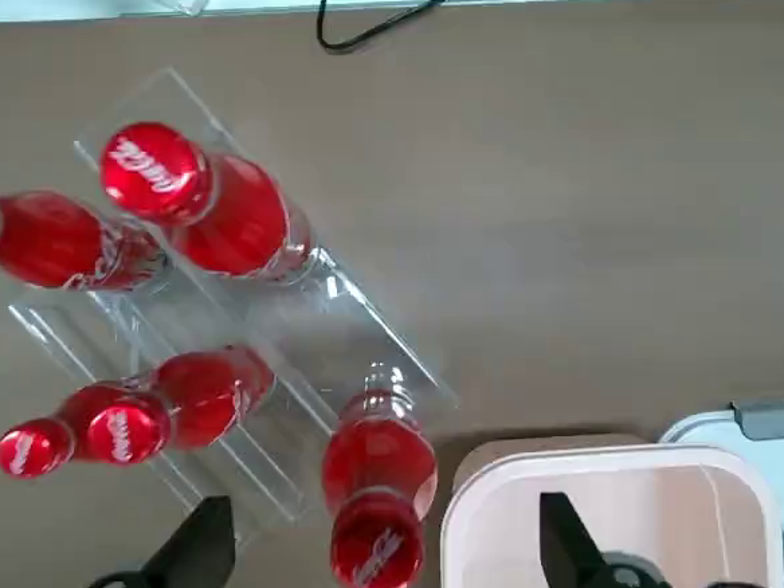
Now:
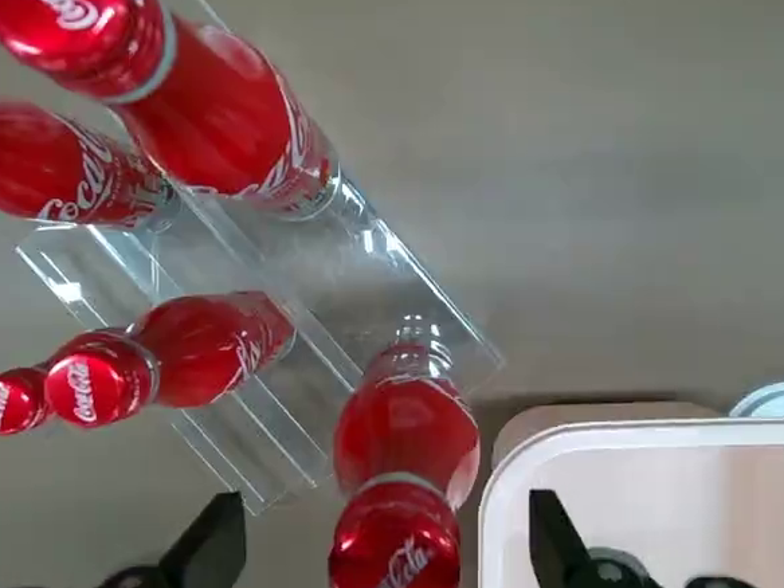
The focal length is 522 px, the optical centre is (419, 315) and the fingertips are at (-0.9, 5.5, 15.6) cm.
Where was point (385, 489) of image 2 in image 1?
[367, 497]
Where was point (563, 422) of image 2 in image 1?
[513, 453]
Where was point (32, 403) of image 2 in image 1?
[52, 449]
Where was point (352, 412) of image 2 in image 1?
[336, 445]
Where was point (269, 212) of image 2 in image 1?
[260, 281]
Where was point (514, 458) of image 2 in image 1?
[471, 484]
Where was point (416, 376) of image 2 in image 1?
[386, 416]
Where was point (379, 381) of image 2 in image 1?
[357, 421]
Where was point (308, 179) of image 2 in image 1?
[293, 254]
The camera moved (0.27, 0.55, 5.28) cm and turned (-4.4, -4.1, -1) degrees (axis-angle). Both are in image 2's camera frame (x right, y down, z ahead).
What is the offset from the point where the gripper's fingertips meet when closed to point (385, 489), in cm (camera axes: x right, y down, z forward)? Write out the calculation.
Same point in image 1: (367, 497)
Lens distortion: small
With the camera's turn undone = (367, 497) rotated by (4.4, 4.1, 1) degrees = (403, 452)
Parallax in y = 452 - 489 = -37 px
Pixels from centre = 452 - 315 = 137 px
Depth = (focal length × move down - pixels from centre × move ahead) / parallax = (522 × 0.55 - 137 × 5.28) / (-37) = (287.1 - 723.36) / (-37) = -436.26 / (-37) = 11.8 cm
Right of the camera = (x - centre x) × depth / focal length = (385 - 419) × 11.8 / 522 = -0.8 cm
Down from the camera = (y - centre y) × depth / focal length = (489 - 315) × 11.8 / 522 = 3.9 cm
From the fingertips = (right, down, depth) - fingertips = (-0.8, 3.9, 11.8) - (-0.9, 5.5, 15.6) = (0.1, -1.6, -3.8) cm
If I closed now, would that point be between the fingertips? no
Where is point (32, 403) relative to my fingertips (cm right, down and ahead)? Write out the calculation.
Same point in image 1: (52, 449)
Lens distortion: small
With the camera's turn undone = (52, 449) rotated by (4.4, 4.1, 1) degrees = (109, 396)
Parallax in x = 109 - 32 = 77 px
Pixels from centre = 109 - 419 = -310 px
Depth = (focal length × move right - pixels from centre × move ahead) / parallax = (522 × 0.27 - (-310) × 5.28) / 77 = (140.94 - (-1636.8)) / 77 = 1777.74 / 77 = 23.1 cm
Right of the camera ≈ -17.3 cm
Down from the camera ≈ 4.0 cm
From the fingertips = (right, down, depth) - fingertips = (-17.3, 4.0, 23.1) - (-0.9, 5.5, 15.6) = (-16.4, -1.5, 7.5) cm
If I closed now, would that point be between the fingertips? no
